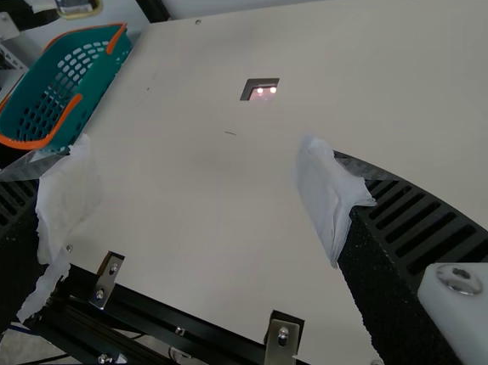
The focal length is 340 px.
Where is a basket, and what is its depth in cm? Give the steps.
Position in the image: (44, 115)
Opposite edges: (17, 148), (116, 23)
Size in pixels = √((116 - 17)² + (148 - 23)²) = 159 px
Real size ≈ 39.1 cm
Depth = focal length · real size / size in pixels = 340 · 39.1 / 159 = 83.6 cm
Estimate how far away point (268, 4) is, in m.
0.734
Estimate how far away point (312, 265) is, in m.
0.405
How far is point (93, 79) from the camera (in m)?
0.738
